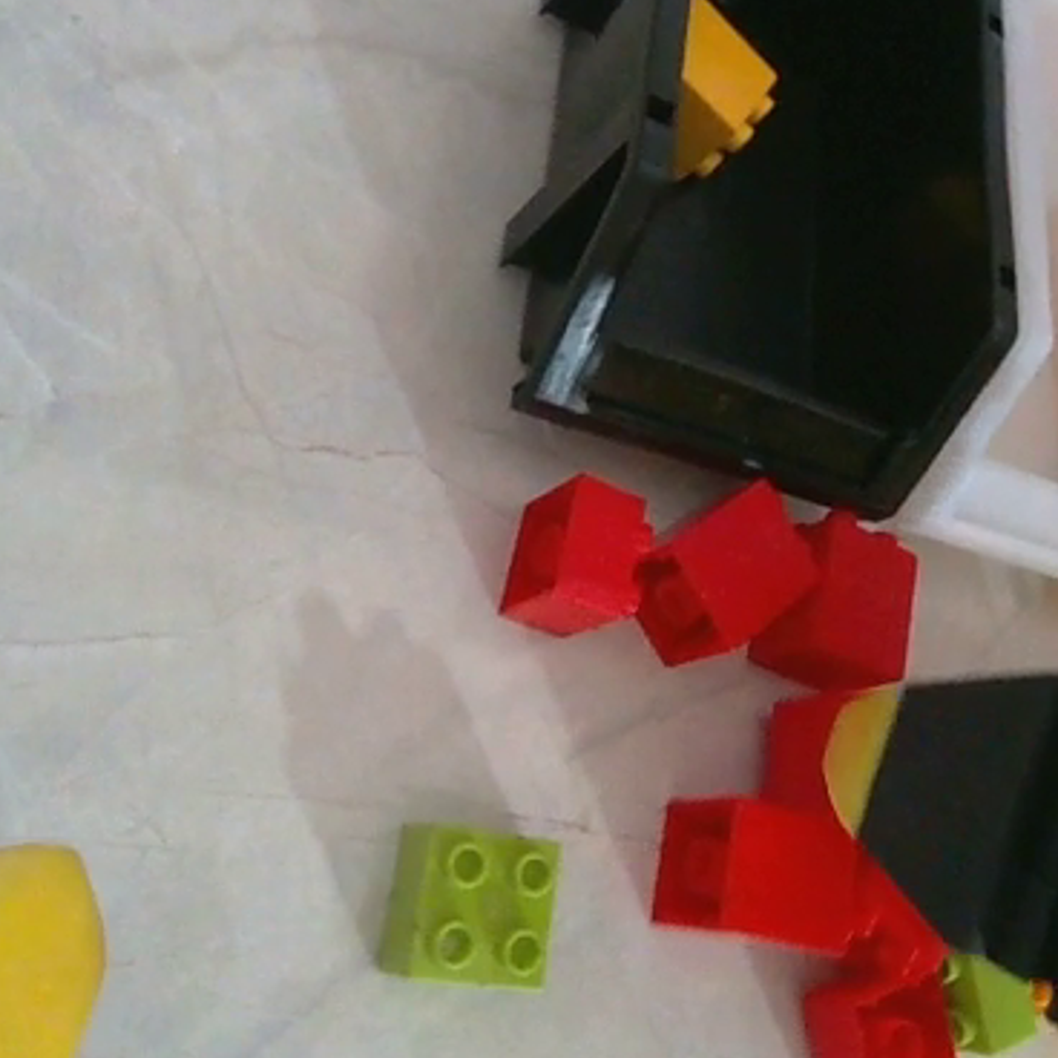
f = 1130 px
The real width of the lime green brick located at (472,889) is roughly 3.5 cm.
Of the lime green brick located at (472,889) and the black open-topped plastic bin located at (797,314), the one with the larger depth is the black open-topped plastic bin.
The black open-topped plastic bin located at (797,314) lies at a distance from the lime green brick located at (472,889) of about 20.7 cm.
